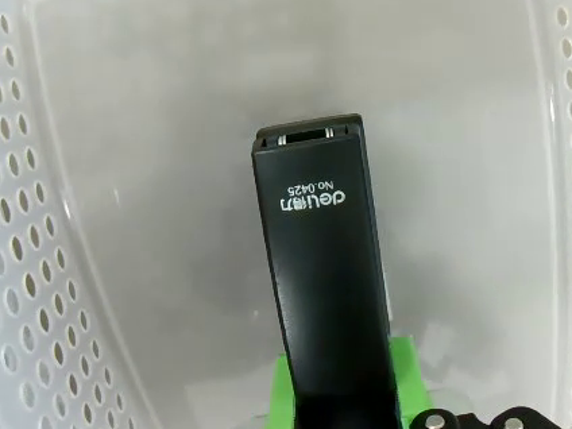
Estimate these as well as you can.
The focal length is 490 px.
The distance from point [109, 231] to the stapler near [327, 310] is 91 mm.
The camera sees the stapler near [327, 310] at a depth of 119 mm.
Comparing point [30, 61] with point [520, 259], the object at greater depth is point [520, 259].
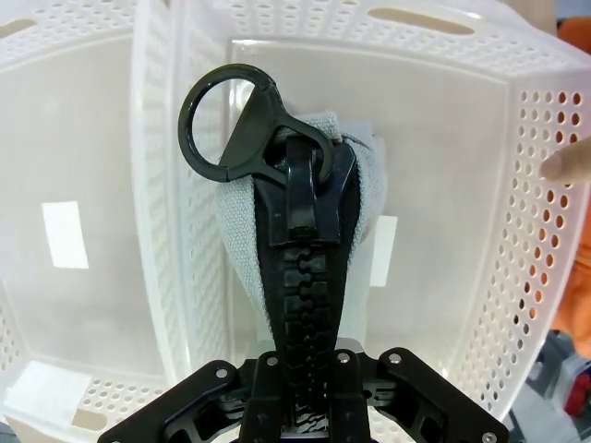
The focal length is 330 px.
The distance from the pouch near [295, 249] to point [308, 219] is 10 mm.
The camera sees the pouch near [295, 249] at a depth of 96 mm.
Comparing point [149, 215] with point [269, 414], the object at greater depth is point [149, 215].
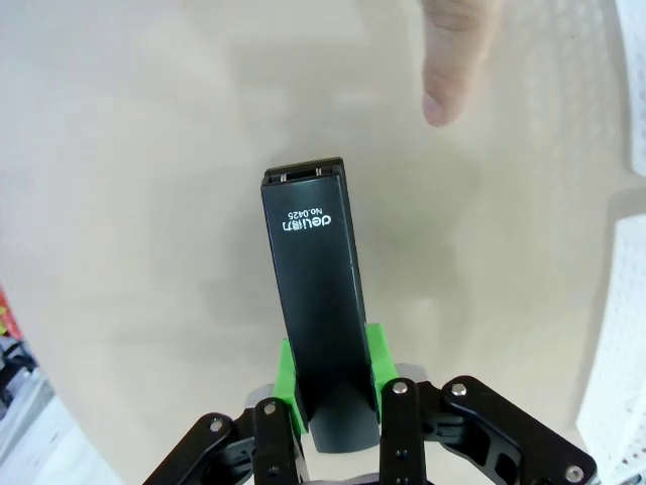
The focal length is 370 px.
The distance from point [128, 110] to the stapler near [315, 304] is 140 mm.
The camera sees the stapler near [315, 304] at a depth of 122 mm.
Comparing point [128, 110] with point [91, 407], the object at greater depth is point [91, 407].
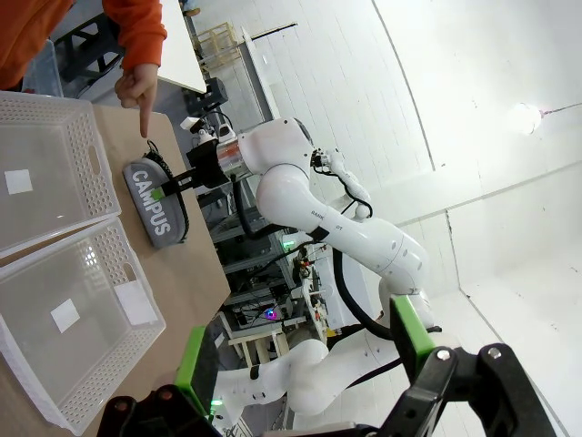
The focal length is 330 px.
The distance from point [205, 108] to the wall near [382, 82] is 2113 mm.
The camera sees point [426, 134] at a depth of 3761 mm.
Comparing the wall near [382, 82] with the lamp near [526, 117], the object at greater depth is the wall.
